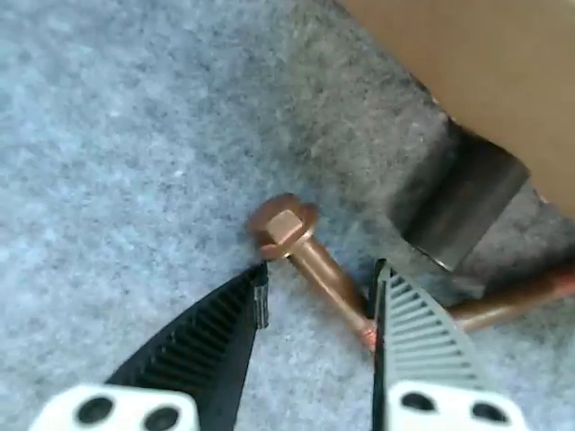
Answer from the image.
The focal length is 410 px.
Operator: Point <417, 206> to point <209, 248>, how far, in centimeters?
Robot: My estimate is 6.2 cm.
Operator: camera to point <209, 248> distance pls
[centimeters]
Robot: Depth: 11.3 cm.
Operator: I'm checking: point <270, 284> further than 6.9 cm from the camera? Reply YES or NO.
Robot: YES.
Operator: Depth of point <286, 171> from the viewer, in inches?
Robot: It's about 4.4 in away.
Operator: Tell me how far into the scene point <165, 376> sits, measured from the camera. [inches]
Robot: Depth: 3.2 in.
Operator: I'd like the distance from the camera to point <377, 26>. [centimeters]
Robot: Roughly 9.9 cm from the viewpoint.
